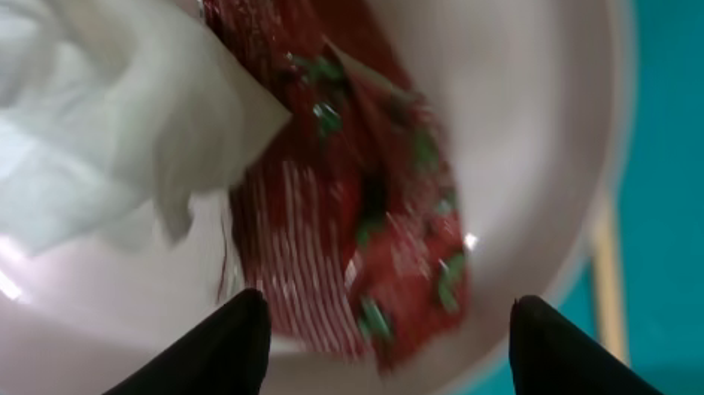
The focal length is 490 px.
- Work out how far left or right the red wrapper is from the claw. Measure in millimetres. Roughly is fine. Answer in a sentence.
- The arm's lateral step to align the jaws with the red wrapper is 10 mm left.
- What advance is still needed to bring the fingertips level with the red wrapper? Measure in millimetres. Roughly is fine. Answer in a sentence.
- The fingertips would come level with the red wrapper after a forward move of 27 mm.
